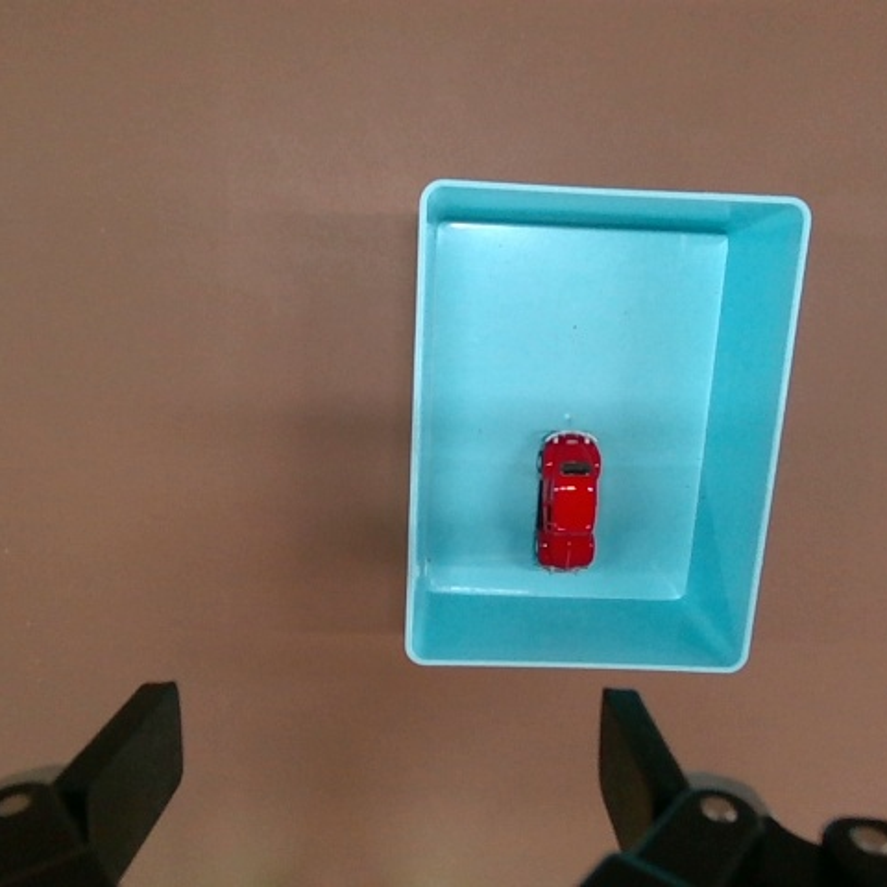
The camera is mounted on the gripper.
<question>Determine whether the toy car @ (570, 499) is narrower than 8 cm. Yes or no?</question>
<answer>yes</answer>
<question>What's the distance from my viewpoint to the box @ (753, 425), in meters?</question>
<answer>0.490</answer>
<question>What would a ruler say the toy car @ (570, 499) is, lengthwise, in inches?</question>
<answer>4.0</answer>
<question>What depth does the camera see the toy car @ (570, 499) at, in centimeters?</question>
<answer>50.5</answer>
